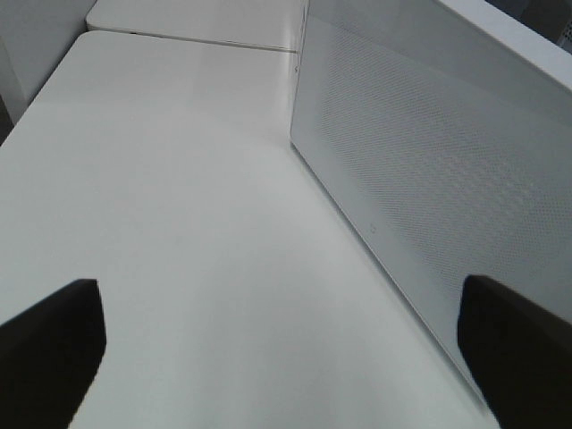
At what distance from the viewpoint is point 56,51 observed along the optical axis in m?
0.61

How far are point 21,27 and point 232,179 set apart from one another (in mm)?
310

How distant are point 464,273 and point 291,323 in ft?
0.48

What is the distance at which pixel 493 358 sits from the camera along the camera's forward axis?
105mm

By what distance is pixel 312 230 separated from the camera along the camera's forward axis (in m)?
0.45

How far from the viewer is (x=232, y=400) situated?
0.33m

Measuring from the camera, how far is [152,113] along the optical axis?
55.4 cm

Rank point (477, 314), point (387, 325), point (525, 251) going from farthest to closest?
point (387, 325), point (525, 251), point (477, 314)

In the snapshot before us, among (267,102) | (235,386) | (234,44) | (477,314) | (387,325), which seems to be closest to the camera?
(477,314)

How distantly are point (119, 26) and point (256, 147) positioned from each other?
343mm

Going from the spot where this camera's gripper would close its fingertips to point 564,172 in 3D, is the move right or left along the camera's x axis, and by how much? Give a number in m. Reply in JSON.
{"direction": "right", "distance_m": 0.148}

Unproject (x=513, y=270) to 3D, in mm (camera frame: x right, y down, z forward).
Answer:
(146, 48, 284)

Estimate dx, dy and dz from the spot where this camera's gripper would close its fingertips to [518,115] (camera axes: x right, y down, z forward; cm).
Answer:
(13.2, -7.6, 13.0)

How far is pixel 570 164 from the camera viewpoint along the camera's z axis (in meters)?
0.23

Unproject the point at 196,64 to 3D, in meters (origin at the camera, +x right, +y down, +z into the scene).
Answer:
(-0.126, -0.187, 0.634)

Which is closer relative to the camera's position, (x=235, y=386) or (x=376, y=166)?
(x=235, y=386)

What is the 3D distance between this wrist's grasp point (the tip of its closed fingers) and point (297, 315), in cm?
27.2

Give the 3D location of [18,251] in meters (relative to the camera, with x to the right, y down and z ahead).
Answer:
(-0.240, 0.051, 0.403)

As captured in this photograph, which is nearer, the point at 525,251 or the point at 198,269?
the point at 525,251

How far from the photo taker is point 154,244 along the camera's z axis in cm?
42.1

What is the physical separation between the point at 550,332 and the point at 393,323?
1.025ft

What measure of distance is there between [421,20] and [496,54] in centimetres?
6.5

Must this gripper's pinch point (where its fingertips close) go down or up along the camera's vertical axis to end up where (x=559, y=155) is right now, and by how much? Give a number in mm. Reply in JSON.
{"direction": "up", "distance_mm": 53}

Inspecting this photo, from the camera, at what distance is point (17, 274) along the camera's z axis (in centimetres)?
38.7

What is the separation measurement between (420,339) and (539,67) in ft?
0.79

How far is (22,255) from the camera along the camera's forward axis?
0.40 m

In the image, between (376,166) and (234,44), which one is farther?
(234,44)
